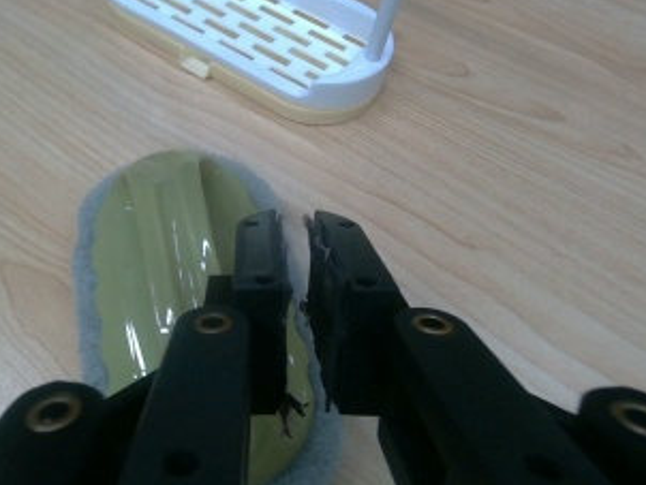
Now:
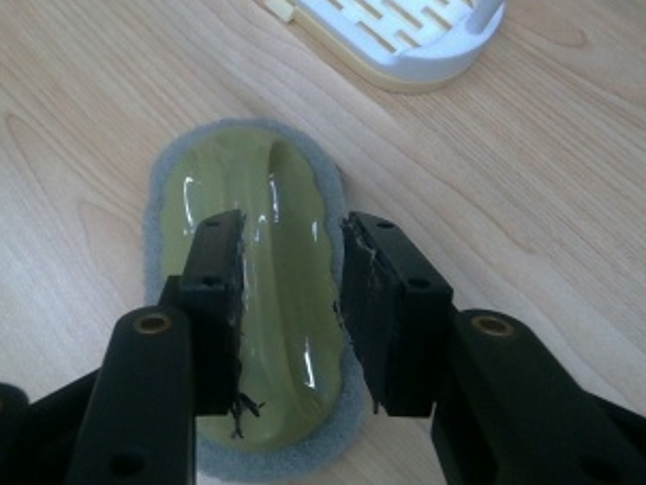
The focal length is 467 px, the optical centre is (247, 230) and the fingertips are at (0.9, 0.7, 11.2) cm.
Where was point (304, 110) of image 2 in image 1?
[232, 149]
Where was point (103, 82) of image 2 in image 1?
[26, 145]
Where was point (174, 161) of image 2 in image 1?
[103, 196]
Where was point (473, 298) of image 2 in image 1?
[428, 297]
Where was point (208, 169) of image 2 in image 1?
[140, 192]
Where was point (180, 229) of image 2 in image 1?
[115, 263]
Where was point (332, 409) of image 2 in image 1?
[309, 432]
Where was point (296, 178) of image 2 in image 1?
[230, 198]
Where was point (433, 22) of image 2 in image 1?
[336, 62]
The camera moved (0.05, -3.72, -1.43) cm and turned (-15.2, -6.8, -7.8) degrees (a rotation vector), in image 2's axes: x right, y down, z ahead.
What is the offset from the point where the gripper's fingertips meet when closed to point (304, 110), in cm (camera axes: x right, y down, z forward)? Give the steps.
In image 1: (232, 149)
Lens distortion: small
Without the rotation = (232, 149) rotated by (15.2, 6.8, 7.8) degrees = (310, 14)
Parallax in y = 14 − 110 = -96 px
Pixels from centre = 14 − 230 = -216 px
Depth = (focal length × move down − pixels from centre × move ahead) / parallax = (467 × (-3.72) − (-216) × (-1.43)) / (-96) = (-1737.24 − 308.88) / (-96) = -2046.12 / (-96) = 21.3 cm
Right of the camera = (x − centre x) × depth / focal length = (304 − 247) × 21.3 / 467 = 2.6 cm
Down from the camera = (y − centre y) × depth / focal length = (110 − 230) × 21.3 / 467 = -5.5 cm
From the fingertips = (right, down, depth) − fingertips = (2.6, -5.5, 21.3) − (0.9, 0.7, 11.2) = (1.7, -6.2, 10.1) cm
Between the fingers? no
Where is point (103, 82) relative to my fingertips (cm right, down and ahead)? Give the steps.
In image 1: (26, 145)
Lens distortion: small
Without the rotation = (26, 145) rotated by (15.2, 6.8, 7.8) degrees = (96, -13)
Parallax in y = -13 − 82 = -95 px
Pixels from centre = -13 − 230 = -243 px
Depth = (focal length × move down − pixels from centre × move ahead) / parallax = (467 × (-3.72) − (-243) × (-1.43)) / (-95) = (-1737.24 − 347.49) / (-95) = -2084.73 / (-95) = 21.9 cm
Right of the camera = (x − centre x) × depth / focal length = (103 − 247) × 21.9 / 467 = -6.8 cm
Down from the camera = (y − centre y) × depth / focal length = (82 − 230) × 21.9 / 467 = -6.9 cm
From the fingertips = (right, down, depth) − fingertips = (-6.8, -6.9, 21.9) − (0.9, 0.7, 11.2) = (-7.7, -7.6, 10.7) cm
Between the fingers? no
